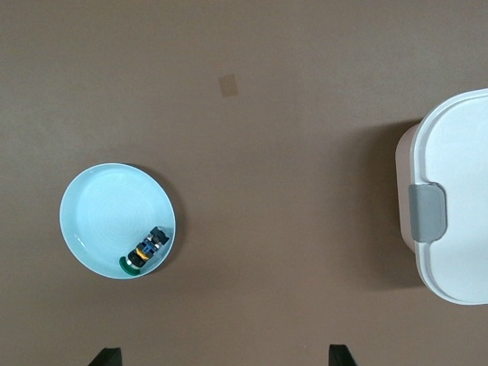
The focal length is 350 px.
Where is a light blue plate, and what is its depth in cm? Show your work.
Location: (114, 203)
Opposite edges: (74, 178), (160, 263)
Span in the image = √((160 - 74)² + (263 - 178)²) = 121 px
Physical span ≈ 18.9 cm
Distance = focal length · physical span / span in the image = 350 · 18.9 / 121 = 54.7 cm
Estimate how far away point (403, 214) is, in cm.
48.7
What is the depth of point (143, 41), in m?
0.508
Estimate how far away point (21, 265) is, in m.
0.593
